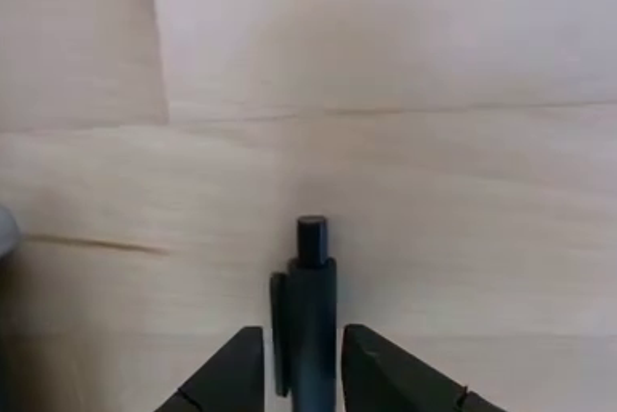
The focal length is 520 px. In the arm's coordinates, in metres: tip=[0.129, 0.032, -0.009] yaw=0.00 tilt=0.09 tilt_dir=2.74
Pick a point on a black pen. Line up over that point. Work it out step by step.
Black pen: at (302, 287)
Going straight down, the gripper lands at: (299, 350)
Offset right in the image: about 0.001 m
Offset up in the image: about 0.014 m
Image right, in the arm's axes = (cos(yaw), sin(yaw)) = (cos(0.00), sin(0.00)) = (1.000, 0.000)
Image up, in the arm's axes = (-sin(yaw), cos(yaw)) = (0.000, 1.000)
Move = offset right * image right + offset up * image up = 0.001 * (1.000, 0.000) + 0.014 * (0.000, 1.000) = (0.001, 0.014) m
New position = tip + move = (0.129, 0.032) + (0.001, 0.014) = (0.130, 0.046) m
Length of the move = sqrt(0.001^2 + 0.014^2) = 0.014 m
Lined up to begin with (within 0.02 m)? 0.014 < 0.02, so yes
